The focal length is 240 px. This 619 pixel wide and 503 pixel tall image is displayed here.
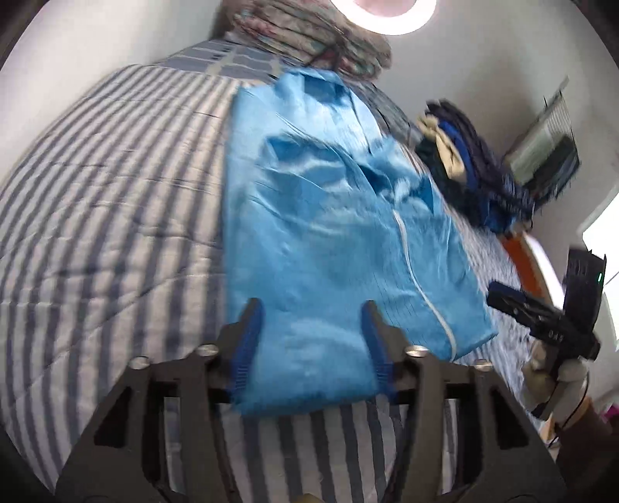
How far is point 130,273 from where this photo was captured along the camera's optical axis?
12.3 cm

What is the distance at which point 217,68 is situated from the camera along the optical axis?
0.42 meters

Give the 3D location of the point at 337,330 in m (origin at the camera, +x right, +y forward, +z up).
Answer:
(0.018, 0.148, -0.055)

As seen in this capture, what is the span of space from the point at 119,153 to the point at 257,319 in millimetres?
210

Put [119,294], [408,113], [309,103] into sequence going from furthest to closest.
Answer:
[408,113] → [309,103] → [119,294]

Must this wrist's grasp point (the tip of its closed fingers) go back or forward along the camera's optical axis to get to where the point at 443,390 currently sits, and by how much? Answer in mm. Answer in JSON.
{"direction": "back", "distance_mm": 76}

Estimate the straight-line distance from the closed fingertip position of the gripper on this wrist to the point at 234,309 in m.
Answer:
0.05

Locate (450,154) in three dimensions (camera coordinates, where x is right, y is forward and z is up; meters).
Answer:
(0.330, 0.463, 0.214)

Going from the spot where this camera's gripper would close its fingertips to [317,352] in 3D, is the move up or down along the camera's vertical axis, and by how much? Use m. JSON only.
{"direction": "down", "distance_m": 0.027}

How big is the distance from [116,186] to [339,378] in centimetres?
22.0

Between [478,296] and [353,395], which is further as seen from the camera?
[478,296]

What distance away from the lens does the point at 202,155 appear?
21.2cm

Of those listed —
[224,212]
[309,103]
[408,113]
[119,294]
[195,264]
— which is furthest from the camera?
[408,113]

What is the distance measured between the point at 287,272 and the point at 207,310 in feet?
0.20

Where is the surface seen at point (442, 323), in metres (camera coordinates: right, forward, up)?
(0.132, 0.202, -0.077)

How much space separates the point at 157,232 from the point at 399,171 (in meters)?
0.34

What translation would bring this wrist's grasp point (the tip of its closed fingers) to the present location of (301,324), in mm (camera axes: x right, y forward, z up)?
(-5, 10, -13)

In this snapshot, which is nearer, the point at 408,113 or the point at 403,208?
the point at 403,208

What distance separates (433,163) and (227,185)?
52.9 cm

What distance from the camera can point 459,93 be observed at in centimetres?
140.0

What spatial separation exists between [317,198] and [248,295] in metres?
0.11

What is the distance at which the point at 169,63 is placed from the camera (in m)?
0.36

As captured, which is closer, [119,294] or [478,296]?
[119,294]

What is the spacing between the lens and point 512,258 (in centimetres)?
141.4

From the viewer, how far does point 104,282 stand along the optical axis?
0.358 feet

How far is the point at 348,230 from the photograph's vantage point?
21.3 centimetres

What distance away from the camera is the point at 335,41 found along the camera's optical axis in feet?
2.54
